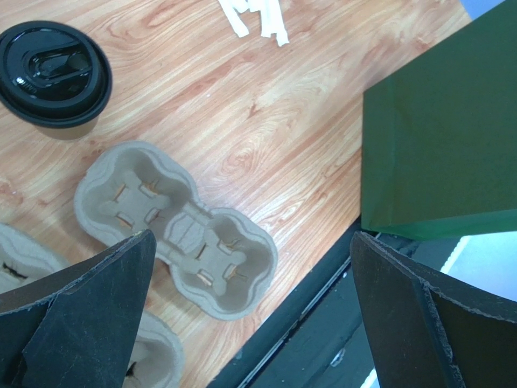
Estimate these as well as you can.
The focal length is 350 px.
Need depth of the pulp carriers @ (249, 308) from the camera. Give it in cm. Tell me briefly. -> 36.3cm or so.
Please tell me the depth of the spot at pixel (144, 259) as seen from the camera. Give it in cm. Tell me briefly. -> About 13.6cm from the camera.
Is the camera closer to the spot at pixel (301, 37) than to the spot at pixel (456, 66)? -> no
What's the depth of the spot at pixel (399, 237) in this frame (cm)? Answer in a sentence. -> I'd say 50.5cm.
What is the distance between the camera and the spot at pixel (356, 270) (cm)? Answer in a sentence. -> I'd estimate 14.1cm.
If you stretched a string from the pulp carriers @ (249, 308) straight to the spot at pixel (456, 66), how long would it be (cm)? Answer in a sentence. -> It comes to 34.6cm.
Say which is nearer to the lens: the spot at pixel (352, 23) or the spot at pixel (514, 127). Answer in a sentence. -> That's the spot at pixel (514, 127).
